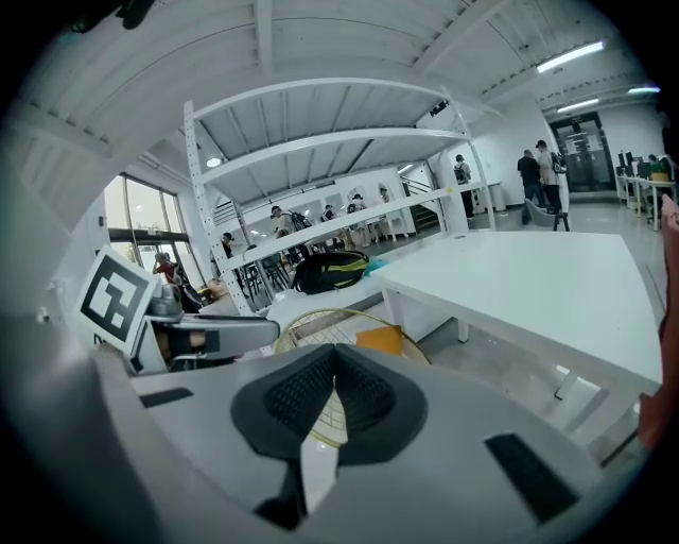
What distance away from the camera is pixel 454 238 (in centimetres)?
72.2

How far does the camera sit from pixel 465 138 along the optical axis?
2.951 ft

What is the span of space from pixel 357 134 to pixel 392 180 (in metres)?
3.426

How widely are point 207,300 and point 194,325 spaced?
6.468 m

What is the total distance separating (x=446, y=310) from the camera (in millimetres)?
323

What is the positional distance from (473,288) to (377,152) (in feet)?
3.686

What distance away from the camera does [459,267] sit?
0.420m

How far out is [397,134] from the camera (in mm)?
749

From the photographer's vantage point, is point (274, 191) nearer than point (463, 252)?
No

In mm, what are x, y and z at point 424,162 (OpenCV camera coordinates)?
(945, -1174, 1463)

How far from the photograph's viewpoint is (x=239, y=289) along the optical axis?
653 millimetres

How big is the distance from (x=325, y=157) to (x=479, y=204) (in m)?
4.702

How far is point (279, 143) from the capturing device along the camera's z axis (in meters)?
1.112

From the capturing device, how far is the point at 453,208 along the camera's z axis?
147.4 cm

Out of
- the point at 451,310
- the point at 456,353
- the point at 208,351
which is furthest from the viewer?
the point at 456,353

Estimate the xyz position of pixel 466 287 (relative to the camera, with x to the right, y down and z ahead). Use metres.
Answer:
(0.296, 0.045, 0.316)

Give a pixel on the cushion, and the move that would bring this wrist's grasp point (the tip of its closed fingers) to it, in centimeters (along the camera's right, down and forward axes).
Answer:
[381, 341], offset (16.0, 21.5, 43.9)

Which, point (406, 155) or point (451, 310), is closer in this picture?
point (451, 310)
